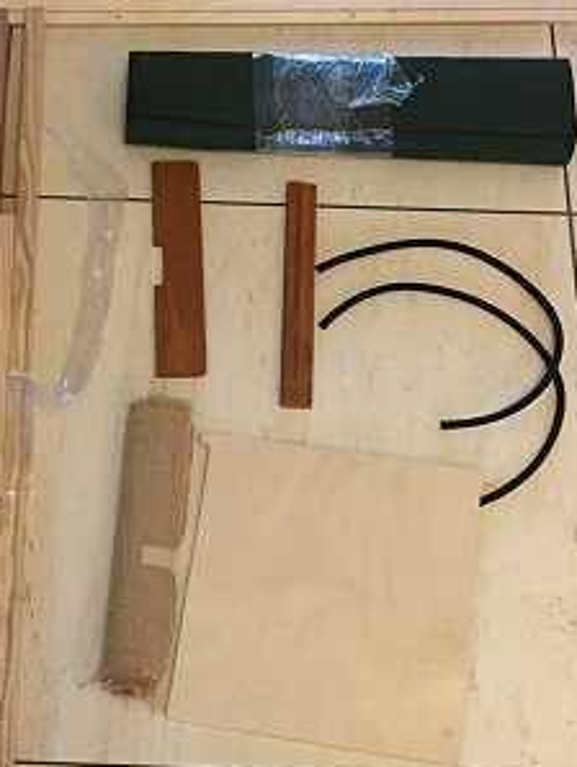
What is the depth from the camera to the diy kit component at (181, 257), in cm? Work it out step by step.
Edge pixels: (177, 159), (181, 379)
Actual span across the view ≈ 22.5 cm
Span in the image = √((181 − 177)² + (379 − 159)²) = 220 px
Focal length ≈ 1440 px
Distance from the camera = focal length × actual span / span in the image = 1440 × 22.5 / 220 = 147.3 cm
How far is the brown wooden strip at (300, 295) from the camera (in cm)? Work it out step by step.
Edge pixels: (302, 182), (296, 410)
Actual span across the view ≈ 23.1 cm
Span in the image = √((302 − 296)² + (410 − 182)²) = 228 px
Distance from the camera = focal length × actual span / span in the image = 1440 × 23.1 / 228 = 145.9 cm
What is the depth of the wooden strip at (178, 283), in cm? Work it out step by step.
Edge pixels: (177, 160), (181, 379)
Actual span across the view ≈ 22.4 cm
Span in the image = √((181 − 177)² + (379 − 160)²) = 219 px
Distance from the camera = focal length × actual span / span in the image = 1440 × 22.4 / 219 = 147.3 cm
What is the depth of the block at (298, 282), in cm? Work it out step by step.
Edge pixels: (302, 182), (295, 410)
Actual span across the view ≈ 23.0 cm
Span in the image = √((302 − 295)² + (410 − 182)²) = 228 px
Distance from the camera = focal length × actual span / span in the image = 1440 × 23.0 / 228 = 145.3 cm
